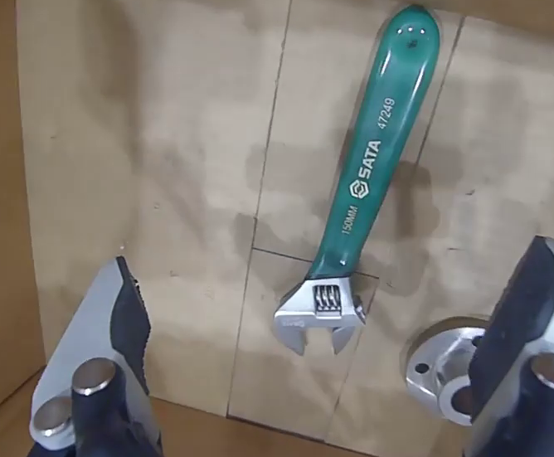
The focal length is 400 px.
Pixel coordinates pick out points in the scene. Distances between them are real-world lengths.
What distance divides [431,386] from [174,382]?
0.449 feet

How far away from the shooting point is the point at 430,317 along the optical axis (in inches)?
6.66

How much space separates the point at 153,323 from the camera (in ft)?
0.694

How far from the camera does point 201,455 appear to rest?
0.675ft

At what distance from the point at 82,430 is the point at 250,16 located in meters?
0.134

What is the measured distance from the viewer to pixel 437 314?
6.61 inches

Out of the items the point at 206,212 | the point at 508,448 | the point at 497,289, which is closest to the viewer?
the point at 508,448

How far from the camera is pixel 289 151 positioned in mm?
159

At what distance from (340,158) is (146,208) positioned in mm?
91

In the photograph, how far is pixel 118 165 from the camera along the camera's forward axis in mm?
184

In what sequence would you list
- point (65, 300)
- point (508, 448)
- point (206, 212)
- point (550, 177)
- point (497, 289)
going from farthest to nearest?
point (65, 300) → point (206, 212) → point (497, 289) → point (550, 177) → point (508, 448)

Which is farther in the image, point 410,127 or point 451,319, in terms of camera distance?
point 451,319

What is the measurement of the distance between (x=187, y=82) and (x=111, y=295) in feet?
0.296

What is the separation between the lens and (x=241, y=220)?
0.580 feet

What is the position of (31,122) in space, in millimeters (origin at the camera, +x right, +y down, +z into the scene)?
(-108, -46, 186)

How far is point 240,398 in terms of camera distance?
21.4 centimetres

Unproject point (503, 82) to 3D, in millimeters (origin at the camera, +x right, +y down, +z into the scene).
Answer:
(78, -51, 131)

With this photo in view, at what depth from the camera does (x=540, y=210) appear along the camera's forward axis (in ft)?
0.462

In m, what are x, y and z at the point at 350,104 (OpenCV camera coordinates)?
(0.026, -0.046, 0.147)

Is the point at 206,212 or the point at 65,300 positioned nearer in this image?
the point at 206,212

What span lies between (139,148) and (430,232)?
0.415ft

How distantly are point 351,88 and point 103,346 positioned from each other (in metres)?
0.114
